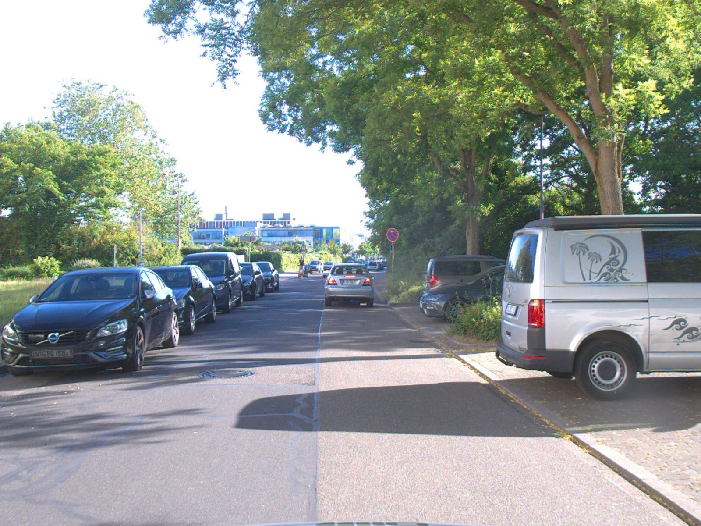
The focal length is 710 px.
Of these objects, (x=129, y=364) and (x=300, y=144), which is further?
(x=300, y=144)

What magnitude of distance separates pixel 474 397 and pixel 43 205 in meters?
45.1

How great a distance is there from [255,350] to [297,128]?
1747 cm

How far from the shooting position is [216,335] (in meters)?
14.7

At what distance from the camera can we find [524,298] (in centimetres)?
861

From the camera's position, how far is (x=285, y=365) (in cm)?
1057

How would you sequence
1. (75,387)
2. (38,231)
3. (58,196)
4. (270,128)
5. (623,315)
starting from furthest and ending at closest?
1. (38,231)
2. (58,196)
3. (270,128)
4. (75,387)
5. (623,315)

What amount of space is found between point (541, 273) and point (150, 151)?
182 feet

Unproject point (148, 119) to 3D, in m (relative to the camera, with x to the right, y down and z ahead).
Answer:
(-17.45, -11.75, 60.57)

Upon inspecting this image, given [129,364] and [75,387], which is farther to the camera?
[129,364]

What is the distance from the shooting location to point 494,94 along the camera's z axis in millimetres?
16510

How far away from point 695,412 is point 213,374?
5.85 metres

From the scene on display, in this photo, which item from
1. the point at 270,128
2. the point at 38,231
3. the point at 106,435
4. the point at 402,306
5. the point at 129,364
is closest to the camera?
the point at 106,435

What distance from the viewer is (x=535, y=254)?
27.7 ft

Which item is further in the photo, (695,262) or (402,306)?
(402,306)

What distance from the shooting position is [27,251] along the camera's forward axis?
168 feet

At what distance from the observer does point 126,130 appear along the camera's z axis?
57.5 m

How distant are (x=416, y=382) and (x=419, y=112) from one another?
9.98m

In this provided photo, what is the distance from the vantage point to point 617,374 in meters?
8.05

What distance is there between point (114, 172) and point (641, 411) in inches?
1944

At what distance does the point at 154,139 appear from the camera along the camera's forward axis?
62.3m

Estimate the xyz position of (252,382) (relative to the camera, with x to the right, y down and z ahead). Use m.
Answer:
(-1.25, 1.45, 8.98)

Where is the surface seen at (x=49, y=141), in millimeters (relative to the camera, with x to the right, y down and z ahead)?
(-21062, -8101, 49000)
